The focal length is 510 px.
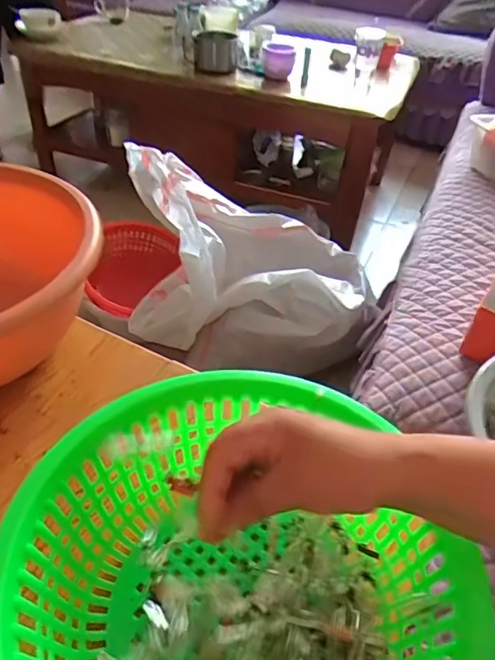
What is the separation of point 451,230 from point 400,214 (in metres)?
1.056

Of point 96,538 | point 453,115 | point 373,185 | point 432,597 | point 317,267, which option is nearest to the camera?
point 432,597

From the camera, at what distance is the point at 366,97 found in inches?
66.28

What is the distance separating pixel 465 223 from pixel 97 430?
3.187 ft

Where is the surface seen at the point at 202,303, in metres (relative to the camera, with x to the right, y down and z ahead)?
(-0.107, -0.063, 1.231)

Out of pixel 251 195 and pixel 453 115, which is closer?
pixel 251 195

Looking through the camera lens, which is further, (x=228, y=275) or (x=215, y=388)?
(x=228, y=275)

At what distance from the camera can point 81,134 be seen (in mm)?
2207

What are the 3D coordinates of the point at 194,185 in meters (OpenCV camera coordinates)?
(-0.125, -0.341, 1.224)

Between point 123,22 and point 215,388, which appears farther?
point 123,22

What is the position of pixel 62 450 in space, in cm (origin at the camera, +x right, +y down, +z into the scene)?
(-14.2, 9.2, 39.5)

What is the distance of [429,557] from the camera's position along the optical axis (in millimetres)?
382

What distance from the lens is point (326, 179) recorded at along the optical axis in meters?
1.865

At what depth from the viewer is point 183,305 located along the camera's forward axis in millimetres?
1250

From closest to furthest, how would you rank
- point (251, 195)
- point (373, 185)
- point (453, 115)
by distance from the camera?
1. point (251, 195)
2. point (373, 185)
3. point (453, 115)

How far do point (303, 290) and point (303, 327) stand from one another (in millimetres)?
99

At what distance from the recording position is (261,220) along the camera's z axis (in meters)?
1.287

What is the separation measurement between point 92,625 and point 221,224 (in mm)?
983

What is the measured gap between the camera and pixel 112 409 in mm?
424

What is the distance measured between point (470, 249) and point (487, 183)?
35.4cm

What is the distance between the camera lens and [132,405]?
0.432 m

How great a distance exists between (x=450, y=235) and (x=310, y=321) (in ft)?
1.153

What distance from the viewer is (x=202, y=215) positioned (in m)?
1.233
